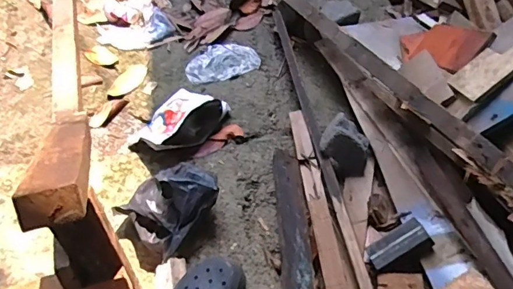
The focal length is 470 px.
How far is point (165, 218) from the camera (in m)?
0.911
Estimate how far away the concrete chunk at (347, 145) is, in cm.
105.1
